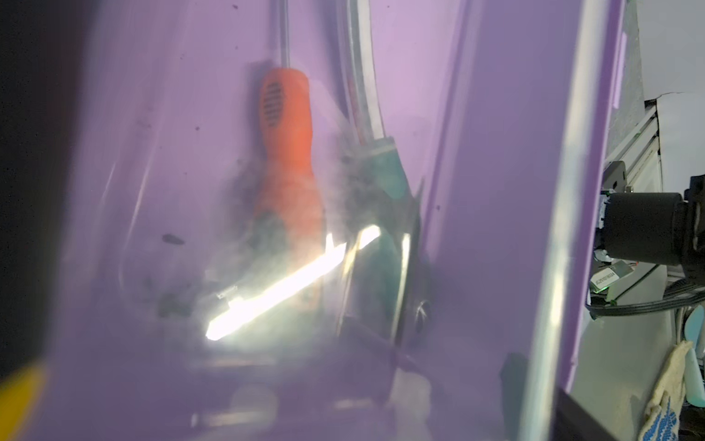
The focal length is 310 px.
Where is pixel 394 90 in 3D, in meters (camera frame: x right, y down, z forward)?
(0.019, -0.056, 0.138)

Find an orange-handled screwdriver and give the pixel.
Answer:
(287,150)

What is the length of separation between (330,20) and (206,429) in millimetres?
133

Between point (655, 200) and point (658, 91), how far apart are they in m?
0.331

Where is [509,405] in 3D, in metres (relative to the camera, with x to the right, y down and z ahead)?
(0.048, 0.052, 0.097)

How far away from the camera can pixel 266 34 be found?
105 millimetres

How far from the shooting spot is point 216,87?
0.100 m

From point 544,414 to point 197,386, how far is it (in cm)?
10.9

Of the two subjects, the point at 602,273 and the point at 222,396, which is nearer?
the point at 222,396

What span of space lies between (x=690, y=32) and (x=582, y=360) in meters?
0.446

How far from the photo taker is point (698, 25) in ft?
1.279

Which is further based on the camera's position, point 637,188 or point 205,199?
point 637,188

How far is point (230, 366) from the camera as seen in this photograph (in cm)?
12.3

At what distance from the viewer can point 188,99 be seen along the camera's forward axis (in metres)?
0.096

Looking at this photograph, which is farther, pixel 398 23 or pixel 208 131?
pixel 398 23

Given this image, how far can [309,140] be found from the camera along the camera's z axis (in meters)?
0.120

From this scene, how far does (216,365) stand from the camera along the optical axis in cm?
11.9

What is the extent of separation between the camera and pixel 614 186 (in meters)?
0.343
